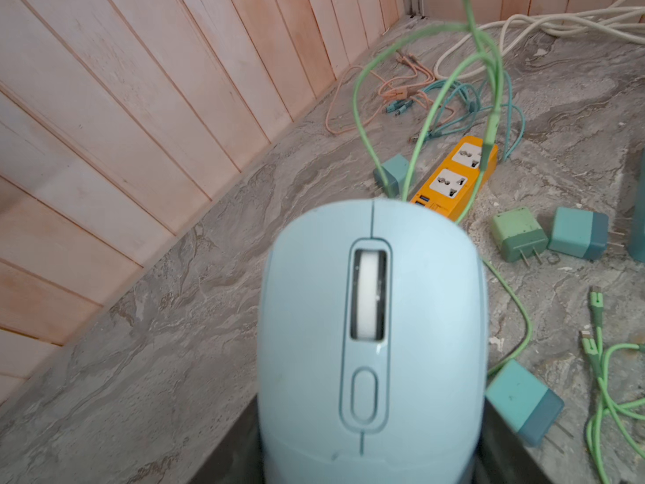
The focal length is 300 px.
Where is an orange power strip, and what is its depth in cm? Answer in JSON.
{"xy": [442, 195], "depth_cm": 34.1}
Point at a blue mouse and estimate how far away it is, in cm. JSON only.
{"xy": [372, 356], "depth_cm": 6.1}
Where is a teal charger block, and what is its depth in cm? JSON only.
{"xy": [581, 228], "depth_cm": 28.8}
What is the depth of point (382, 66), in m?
0.572
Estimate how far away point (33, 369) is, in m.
0.391
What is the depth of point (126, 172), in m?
0.407
